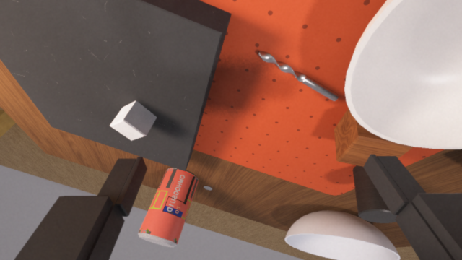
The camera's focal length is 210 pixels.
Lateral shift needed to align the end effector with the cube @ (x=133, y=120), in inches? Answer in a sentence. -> With respect to the gripper tips, the lateral displacement of the cube @ (x=133, y=120) is 4.1 inches to the left.
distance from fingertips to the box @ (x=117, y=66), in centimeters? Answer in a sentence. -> Measured from the fingertips, the box @ (x=117, y=66) is 14.9 centimeters away.
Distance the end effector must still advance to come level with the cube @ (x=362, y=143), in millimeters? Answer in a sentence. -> To be level with the cube @ (x=362, y=143), the gripper must still advance 54 millimeters.
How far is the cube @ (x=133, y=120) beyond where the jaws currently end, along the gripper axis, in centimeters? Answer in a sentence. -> Only counting the approach direction, the cube @ (x=133, y=120) is forward of the fingertip plane by 9.2 centimeters.
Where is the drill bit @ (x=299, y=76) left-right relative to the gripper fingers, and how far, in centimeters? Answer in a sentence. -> Centering the tool tip on the drill bit @ (x=299, y=76) calls for a sideways translation of 4.5 centimeters to the right.
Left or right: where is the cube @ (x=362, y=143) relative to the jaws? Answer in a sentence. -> From the hand's current position, the cube @ (x=362, y=143) is to the right.
